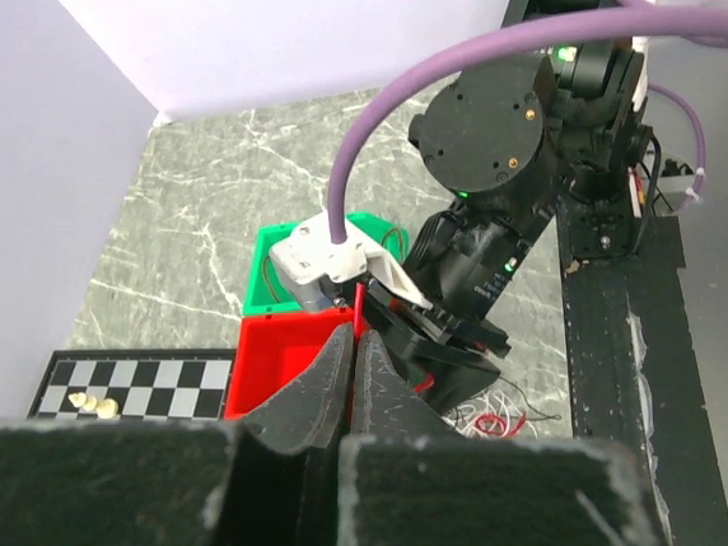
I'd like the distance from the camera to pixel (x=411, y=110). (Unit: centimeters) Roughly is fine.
75 centimeters, roughly.
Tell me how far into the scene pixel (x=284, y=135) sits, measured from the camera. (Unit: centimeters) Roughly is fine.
The depth is 82 centimeters.
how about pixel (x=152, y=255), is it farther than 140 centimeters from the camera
No
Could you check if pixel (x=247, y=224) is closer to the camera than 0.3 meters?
No
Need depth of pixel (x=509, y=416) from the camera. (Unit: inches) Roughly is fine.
It's about 20 inches away.
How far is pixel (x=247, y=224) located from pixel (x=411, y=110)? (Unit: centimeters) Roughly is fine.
30 centimeters
